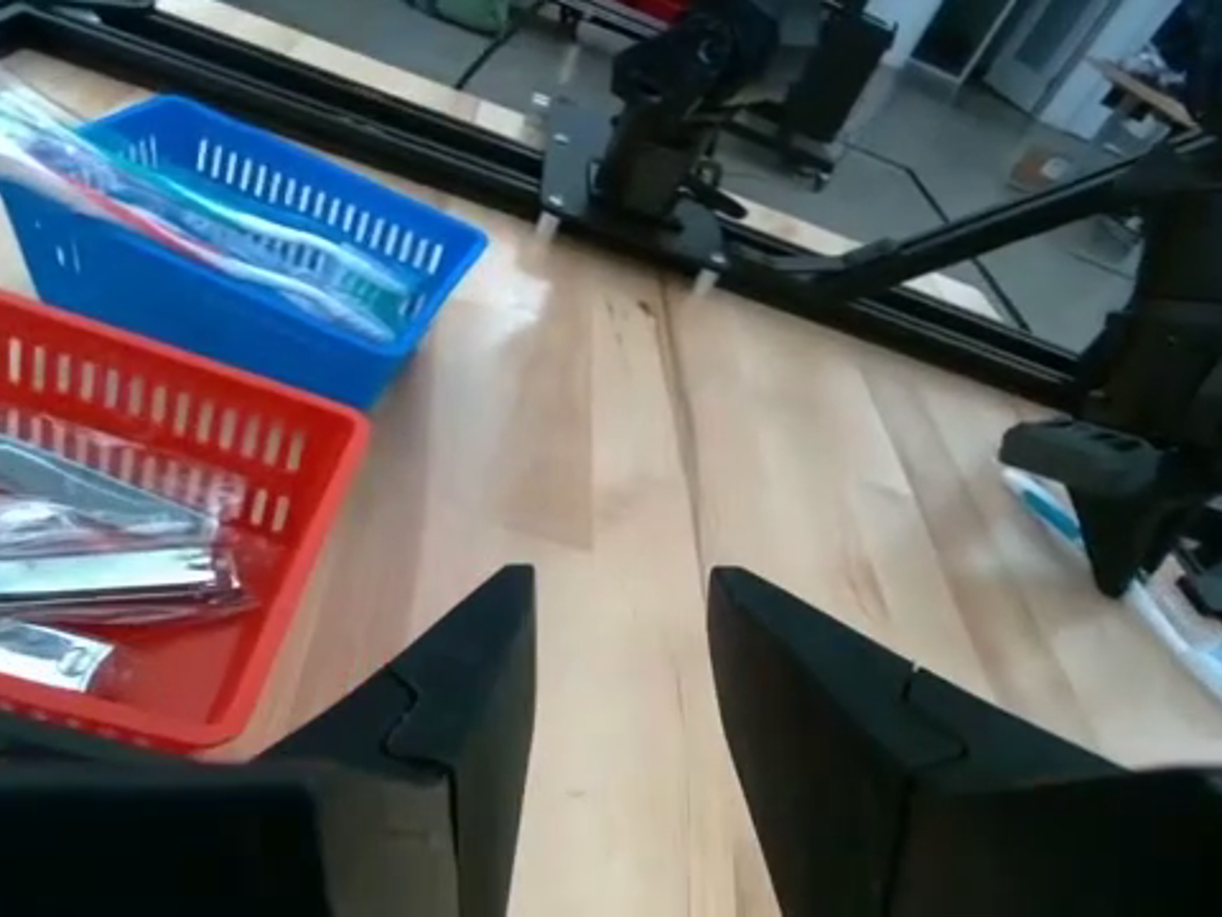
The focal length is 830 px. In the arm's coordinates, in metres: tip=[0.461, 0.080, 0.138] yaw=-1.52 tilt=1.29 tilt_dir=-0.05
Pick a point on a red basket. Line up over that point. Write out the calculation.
Red basket: at (278, 459)
Spot straight below the gripper: below the picture
Gap right in the picture ≈ -0.067 m
Gap up in the picture ≈ 0.126 m
Picture right, in the arm's axes = (cos(yaw), sin(yaw)) = (cos(-1.52), sin(-1.52)) = (0.051, -0.999)
Picture up, in the arm's axes = (-sin(yaw), cos(yaw)) = (0.999, 0.051)
Move = gap right · picture right + gap up · picture up = -0.067 · (0.051, -0.999) + 0.126 · (0.999, 0.051) = (0.122, 0.073) m
Goal = tip + move = (0.461, 0.080) + (0.122, 0.073) = (0.583, 0.153) m
Length of the move = √(0.122² + 0.073²) = 0.142 m
Lined up before moving (within 0.02 m)? 0.142 ≥ 0.02, so no
